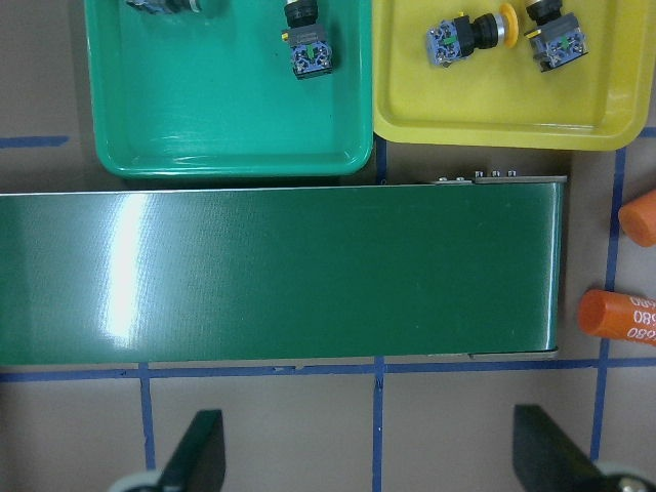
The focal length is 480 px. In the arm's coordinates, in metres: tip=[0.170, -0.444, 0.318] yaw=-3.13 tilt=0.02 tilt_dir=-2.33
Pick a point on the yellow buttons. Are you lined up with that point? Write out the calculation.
Yellow buttons: pixel (467, 36)
Where the gripper would land: (340, 285)
Error right in the image ≈ 0.117 m
Error up in the image ≈ 0.214 m
Image right, in the arm's axes = (cos(yaw), sin(yaw)) = (cos(-3.13), sin(-3.13)) = (-1.000, -0.012)
Image up, in the arm's axes = (-sin(yaw), cos(yaw)) = (0.012, -1.000)
Move = error right × image right + error up × image up = 0.117 × (-1.000, -0.012) + 0.214 × (0.012, -1.000) = (-0.114, -0.215) m
Goal = tip + move = (0.170, -0.444) + (-0.114, -0.215) = (0.056, -0.659) m
Length of the move = √((-0.114)² + (-0.215)²) = 0.243 m
Lined up (within 0.02 m)? 0.243 ≥ 0.02, so no
